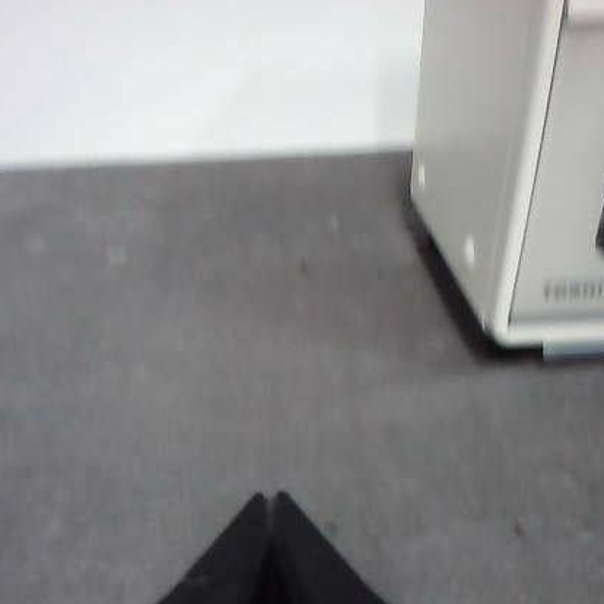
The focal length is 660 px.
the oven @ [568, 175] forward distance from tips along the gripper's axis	190 mm
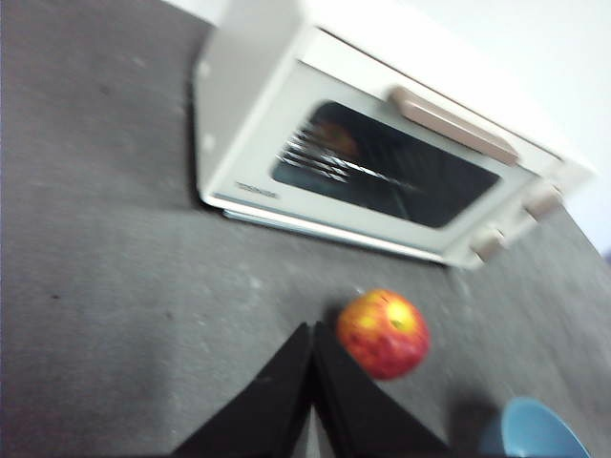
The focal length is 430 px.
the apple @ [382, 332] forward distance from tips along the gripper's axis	190 mm
